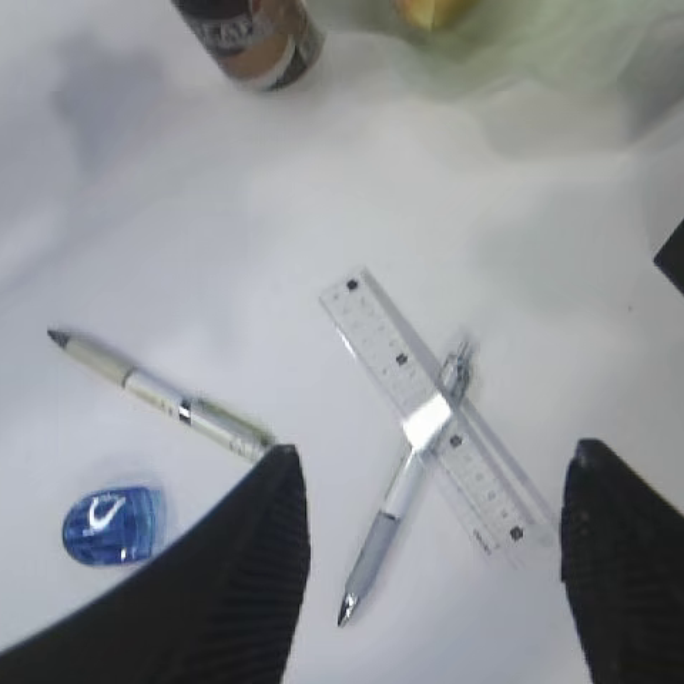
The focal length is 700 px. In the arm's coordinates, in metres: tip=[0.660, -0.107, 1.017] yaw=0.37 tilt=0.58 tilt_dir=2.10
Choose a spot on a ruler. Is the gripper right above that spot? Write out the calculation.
Ruler: at (435, 421)
Where the gripper would land: (469, 433)
Error right in the picture ≈ -0.017 m
Error up in the picture ≈ 0.006 m
Picture right, in the arm's axes = (cos(yaw), sin(yaw)) = (cos(0.37), sin(0.37)) = (0.932, 0.362)
Picture up, in the arm's axes = (-sin(yaw), cos(yaw)) = (-0.362, 0.932)
Move = error right · picture right + error up · picture up = -0.017 · (0.932, 0.362) + 0.006 · (-0.362, 0.932) = (-0.018, -0.001) m
New position = tip + move = (0.660, -0.107) + (-0.018, -0.001) = (0.642, -0.108) m
Length of the move = √((-0.018)² + (-0.001)²) = 0.018 m
Lined up (within 0.02 m)? 0.018 < 0.02, so yes
